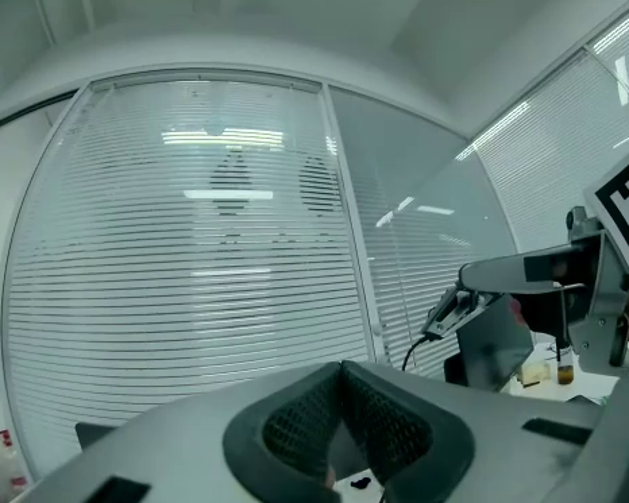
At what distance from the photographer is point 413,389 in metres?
0.066

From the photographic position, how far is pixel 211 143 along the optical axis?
2.297 feet

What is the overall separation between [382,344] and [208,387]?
51.5cm

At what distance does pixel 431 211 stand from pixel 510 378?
2.670 ft

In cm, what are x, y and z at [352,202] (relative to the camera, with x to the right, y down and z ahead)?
(13.8, -17.9, 72.8)

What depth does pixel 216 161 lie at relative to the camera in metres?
0.681

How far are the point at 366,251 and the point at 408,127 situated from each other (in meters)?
0.922

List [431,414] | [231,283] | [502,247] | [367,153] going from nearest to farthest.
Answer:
[431,414]
[231,283]
[367,153]
[502,247]

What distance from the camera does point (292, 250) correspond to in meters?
0.643

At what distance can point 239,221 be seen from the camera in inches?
24.86

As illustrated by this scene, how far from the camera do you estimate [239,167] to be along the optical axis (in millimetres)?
696

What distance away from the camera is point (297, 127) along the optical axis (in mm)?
836

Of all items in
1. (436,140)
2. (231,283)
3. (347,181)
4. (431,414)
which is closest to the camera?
(431,414)

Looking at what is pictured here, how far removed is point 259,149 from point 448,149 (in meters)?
1.212

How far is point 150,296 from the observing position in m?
0.492

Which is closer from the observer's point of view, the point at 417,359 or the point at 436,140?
the point at 417,359

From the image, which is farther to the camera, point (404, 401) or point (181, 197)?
point (181, 197)

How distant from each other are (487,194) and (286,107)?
4.564ft

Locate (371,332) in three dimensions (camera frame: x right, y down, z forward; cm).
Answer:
(17.4, 25.0, 58.2)

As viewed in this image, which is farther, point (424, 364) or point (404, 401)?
point (424, 364)

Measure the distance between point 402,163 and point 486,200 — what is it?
744 millimetres

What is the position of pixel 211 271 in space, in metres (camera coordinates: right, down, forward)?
(-0.296, 0.055, 0.561)

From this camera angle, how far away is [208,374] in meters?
0.465
